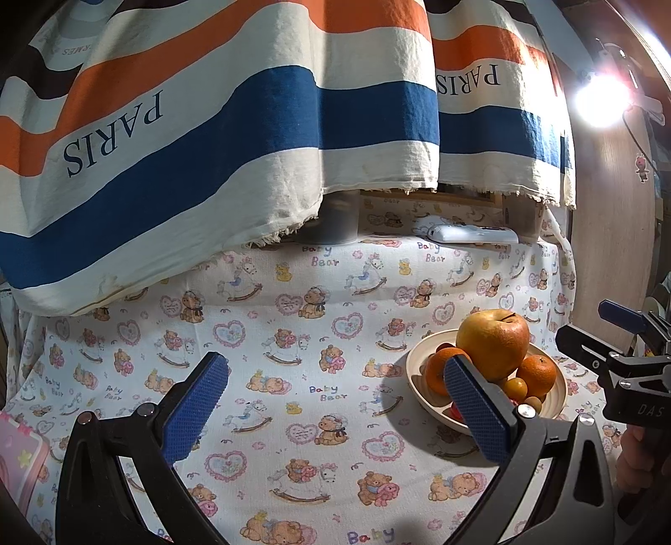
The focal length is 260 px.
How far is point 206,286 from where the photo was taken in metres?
0.242

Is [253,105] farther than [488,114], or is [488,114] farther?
[488,114]

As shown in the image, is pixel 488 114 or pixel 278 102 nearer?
pixel 278 102

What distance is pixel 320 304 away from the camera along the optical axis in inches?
10.89

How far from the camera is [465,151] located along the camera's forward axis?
303 millimetres

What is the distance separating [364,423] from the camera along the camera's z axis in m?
0.211

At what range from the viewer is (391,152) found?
0.209m

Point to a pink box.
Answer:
(21,457)

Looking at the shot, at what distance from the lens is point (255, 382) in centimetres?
26.3

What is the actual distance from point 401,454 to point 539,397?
16.9cm

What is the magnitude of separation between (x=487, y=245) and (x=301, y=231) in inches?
9.80

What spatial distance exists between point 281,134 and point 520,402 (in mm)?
304

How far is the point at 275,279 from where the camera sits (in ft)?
0.838

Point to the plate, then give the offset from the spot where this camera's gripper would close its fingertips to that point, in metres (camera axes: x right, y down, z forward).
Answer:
(419, 356), offset (0.103, 0.058, 0.158)

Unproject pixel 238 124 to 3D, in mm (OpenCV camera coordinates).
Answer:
(-60, -98, 133)

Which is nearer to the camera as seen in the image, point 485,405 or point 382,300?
point 485,405

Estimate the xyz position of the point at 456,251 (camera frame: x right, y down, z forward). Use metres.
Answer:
(0.154, -0.036, 0.299)

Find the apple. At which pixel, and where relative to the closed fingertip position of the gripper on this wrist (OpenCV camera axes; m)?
[493,342], offset (0.160, 0.028, 0.087)

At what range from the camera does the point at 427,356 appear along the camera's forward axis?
29.6 cm

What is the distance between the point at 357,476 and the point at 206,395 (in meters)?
0.146
